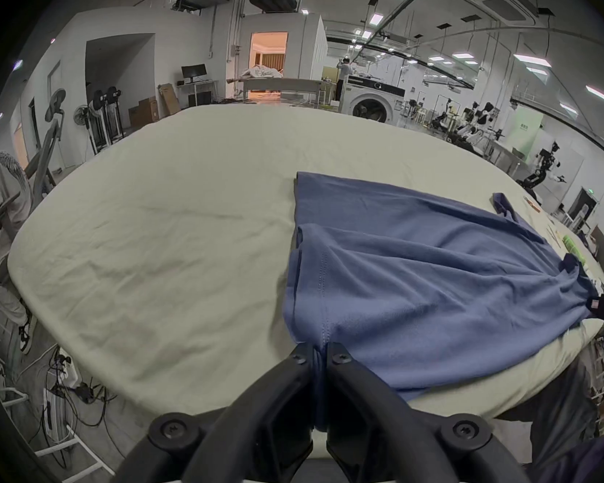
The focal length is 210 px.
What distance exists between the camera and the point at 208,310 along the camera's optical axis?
0.152 metres

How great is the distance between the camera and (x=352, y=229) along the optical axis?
235mm

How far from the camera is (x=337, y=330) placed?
116 mm

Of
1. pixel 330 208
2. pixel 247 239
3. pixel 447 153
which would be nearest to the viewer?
pixel 247 239

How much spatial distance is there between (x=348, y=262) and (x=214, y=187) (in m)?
0.226

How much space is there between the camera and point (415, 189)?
34.7 cm

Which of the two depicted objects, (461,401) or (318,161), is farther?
(318,161)

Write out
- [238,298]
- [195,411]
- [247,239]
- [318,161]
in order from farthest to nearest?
[318,161]
[247,239]
[238,298]
[195,411]

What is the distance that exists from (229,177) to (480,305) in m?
0.362

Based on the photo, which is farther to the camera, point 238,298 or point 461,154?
point 461,154

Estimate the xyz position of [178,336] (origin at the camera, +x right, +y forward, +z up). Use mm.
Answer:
(-99, 133, -72)

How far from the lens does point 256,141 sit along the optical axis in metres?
0.438

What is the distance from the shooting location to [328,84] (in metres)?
5.160

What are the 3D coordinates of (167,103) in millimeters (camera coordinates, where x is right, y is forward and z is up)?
(-3330, 3629, 3394)

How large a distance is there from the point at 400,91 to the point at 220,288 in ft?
7.519

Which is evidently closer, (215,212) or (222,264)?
(222,264)

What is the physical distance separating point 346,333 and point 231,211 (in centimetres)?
19.3

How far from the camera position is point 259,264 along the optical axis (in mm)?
191

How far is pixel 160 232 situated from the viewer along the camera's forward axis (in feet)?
0.677

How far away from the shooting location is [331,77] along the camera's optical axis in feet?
17.647

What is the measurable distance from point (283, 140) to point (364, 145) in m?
0.217

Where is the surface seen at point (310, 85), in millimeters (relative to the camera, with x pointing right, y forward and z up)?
(47, 1623, 1505)

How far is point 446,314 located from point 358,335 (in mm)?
85
